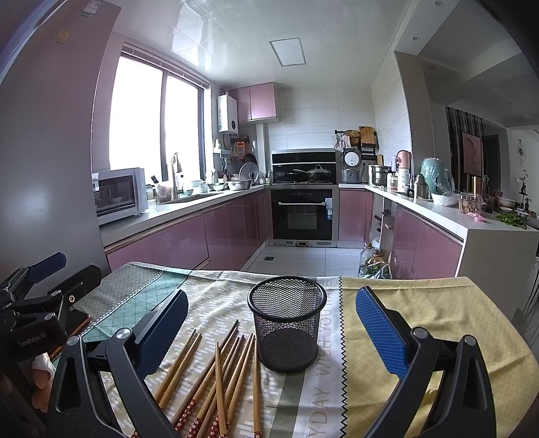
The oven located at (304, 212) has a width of 0.80 m.
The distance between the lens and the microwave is 0.79 m.
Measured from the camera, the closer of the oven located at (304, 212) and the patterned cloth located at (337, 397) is the patterned cloth.
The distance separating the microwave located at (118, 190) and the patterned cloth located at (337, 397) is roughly 1.09 m.
